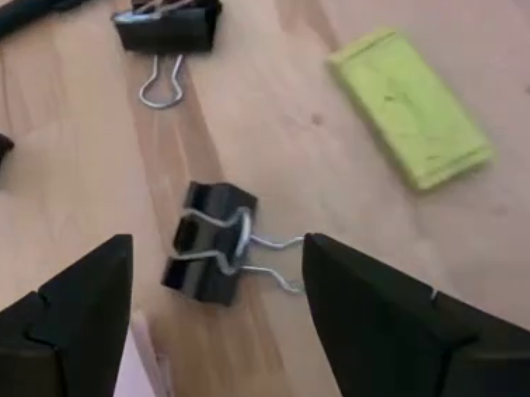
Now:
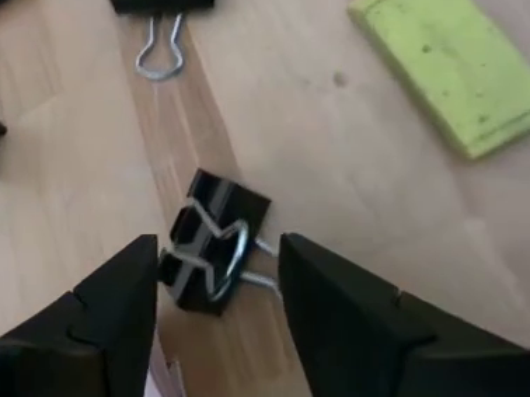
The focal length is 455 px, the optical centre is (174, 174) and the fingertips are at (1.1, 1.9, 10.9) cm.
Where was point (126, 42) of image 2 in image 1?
[131, 75]
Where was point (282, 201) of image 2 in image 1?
[265, 218]
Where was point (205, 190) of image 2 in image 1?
[201, 198]
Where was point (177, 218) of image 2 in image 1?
[177, 227]
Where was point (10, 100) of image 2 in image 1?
[19, 118]
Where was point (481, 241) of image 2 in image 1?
[430, 261]
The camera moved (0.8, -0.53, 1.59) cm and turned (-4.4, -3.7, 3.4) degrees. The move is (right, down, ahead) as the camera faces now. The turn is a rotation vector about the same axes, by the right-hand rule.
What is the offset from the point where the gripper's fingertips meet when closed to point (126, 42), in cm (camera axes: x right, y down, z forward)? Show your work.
Match in image 1: (131, 75)
Lens distortion: small
Corrected for the turn = (131, 75) rotated by (4.4, 3.7, -3.4) degrees = (153, 40)
Shift in x = 153 - 126 = 27 px
Pixels from centre = 153 - 174 = -21 px
Depth = (focal length * move right - pixels from centre * move ahead) / shift = (455 * 0.8 - (-21) * 1.59) / 27 = (364 - (-33.39)) / 27 = 397.39 / 27 = 14.7 cm
Right of the camera = (x - centre x) * depth / focal length = (126 - 174) * 14.7 / 455 = -1.6 cm
Down from the camera = (y - centre y) * depth / focal length = (42 - 174) * 14.7 / 455 = -4.3 cm
From the fingertips = (right, down, depth) - fingertips = (-1.6, -4.3, 14.7) - (1.1, 1.9, 10.9) = (-2.7, -6.2, 3.8) cm
If I closed now, would that point be between the fingertips? no
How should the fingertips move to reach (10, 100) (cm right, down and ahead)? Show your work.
Match in image 1: (19, 118)
Lens distortion: small
Corrected for the turn = (19, 118) rotated by (4.4, 3.7, -3.4) degrees = (46, 92)
Shift in x = 46 - 10 = 36 px
Pixels from centre = 46 - 174 = -128 px
Depth = (focal length * move right - pixels from centre * move ahead) / shift = (455 * 0.8 - (-128) * 1.59) / 36 = (364 - (-203.52)) / 36 = 567.52 / 36 = 15.8 cm
Right of the camera = (x - centre x) * depth / focal length = (10 - 174) * 15.8 / 455 = -5.7 cm
Down from the camera = (y - centre y) * depth / focal length = (100 - 174) * 15.8 / 455 = -2.6 cm
From the fingertips = (right, down, depth) - fingertips = (-5.7, -2.6, 15.8) - (1.1, 1.9, 10.9) = (-6.8, -4.5, 4.9) cm
If I closed now, would that point be between the fingertips? no
